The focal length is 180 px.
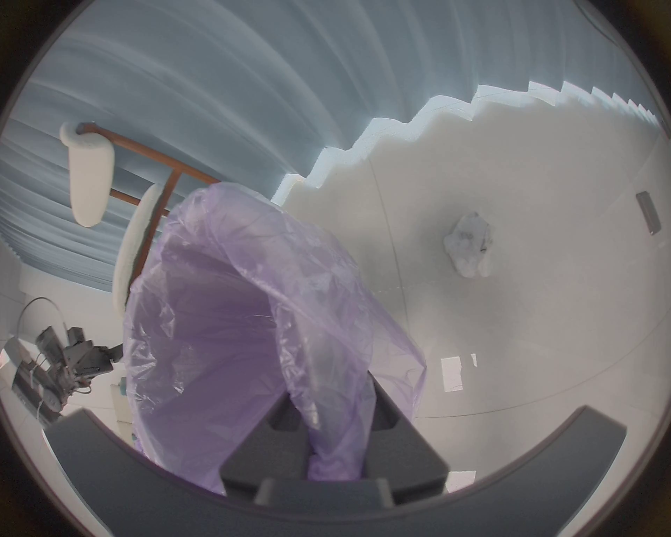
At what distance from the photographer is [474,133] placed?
341mm

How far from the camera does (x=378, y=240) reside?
17.02 inches

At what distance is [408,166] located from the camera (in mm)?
432

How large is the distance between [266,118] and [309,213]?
1.062 ft

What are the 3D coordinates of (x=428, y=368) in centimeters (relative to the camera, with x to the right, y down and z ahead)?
(18.6, 19.9, 30.7)

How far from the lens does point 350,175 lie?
0.53 meters

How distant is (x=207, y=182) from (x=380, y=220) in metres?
0.54

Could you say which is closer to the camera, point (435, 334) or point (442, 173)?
point (435, 334)

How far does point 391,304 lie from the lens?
1.251ft

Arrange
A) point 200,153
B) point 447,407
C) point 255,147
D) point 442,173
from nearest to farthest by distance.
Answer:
1. point 447,407
2. point 442,173
3. point 200,153
4. point 255,147

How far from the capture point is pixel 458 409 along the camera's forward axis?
0.25 metres

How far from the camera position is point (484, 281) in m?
0.29

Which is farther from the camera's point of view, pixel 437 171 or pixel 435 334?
pixel 437 171

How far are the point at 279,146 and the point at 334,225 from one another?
301 mm

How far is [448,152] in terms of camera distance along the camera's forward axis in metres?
0.38

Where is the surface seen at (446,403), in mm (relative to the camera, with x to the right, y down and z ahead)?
(218, 264, 267)

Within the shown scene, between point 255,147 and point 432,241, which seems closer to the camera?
point 432,241

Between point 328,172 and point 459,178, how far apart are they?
41.6cm

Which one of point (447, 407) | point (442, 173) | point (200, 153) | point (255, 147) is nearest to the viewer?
point (447, 407)

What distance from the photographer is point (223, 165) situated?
1.653 feet

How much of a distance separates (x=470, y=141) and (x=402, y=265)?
393 millimetres

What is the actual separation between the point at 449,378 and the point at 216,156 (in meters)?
0.87

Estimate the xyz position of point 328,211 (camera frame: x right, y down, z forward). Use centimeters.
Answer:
(-2.1, -17.5, 54.3)
